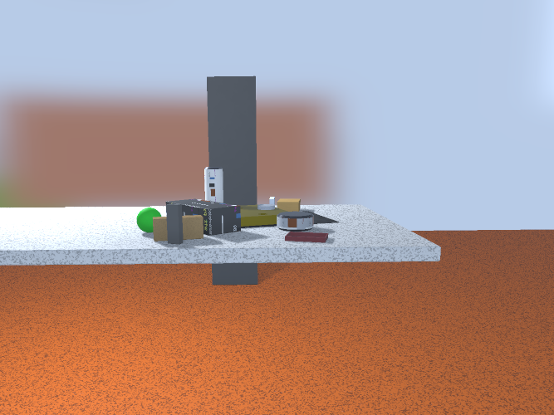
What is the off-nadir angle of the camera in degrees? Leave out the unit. 83
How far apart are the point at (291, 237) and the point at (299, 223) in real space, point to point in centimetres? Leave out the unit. 10.5
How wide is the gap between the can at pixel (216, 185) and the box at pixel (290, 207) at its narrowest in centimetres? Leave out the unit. 15.7
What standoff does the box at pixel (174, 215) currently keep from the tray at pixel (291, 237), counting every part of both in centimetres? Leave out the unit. 20.4
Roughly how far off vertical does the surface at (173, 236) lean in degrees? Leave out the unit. 0
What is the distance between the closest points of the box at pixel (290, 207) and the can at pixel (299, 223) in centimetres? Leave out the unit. 21.9
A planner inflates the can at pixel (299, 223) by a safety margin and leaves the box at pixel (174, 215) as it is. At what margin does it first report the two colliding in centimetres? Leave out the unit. 23.9
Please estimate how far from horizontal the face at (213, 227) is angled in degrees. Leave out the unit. 90
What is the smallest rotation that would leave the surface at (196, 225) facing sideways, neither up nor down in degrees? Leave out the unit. 0
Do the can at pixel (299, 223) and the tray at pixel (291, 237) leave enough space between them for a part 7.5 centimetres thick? No
